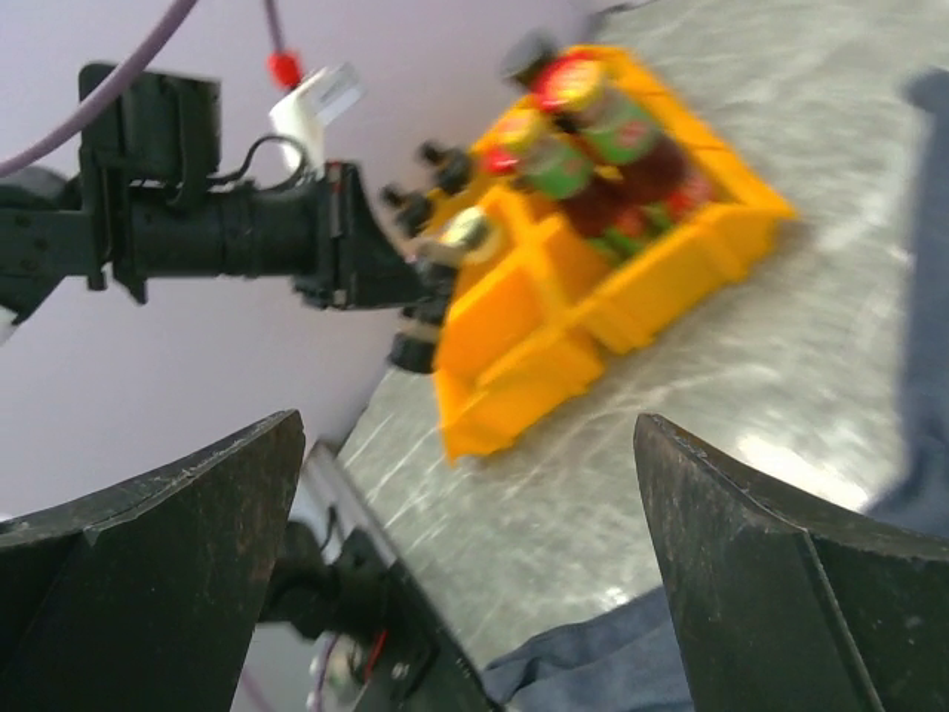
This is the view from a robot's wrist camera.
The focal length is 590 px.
Question: How far does the grey-blue cloth near 611,663 sit to either side of the jaws?
Answer: Right by 8.7 centimeters

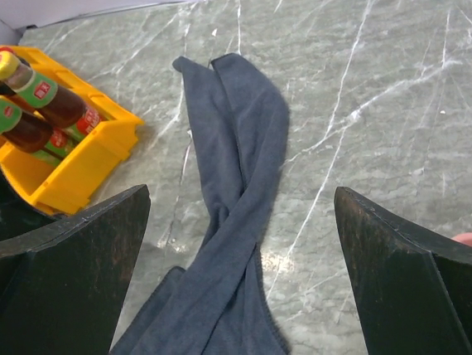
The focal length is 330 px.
Question: How far does the grey-blue cloth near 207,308 sit to either side of the jaws?
Answer: Left by 4.2 centimeters

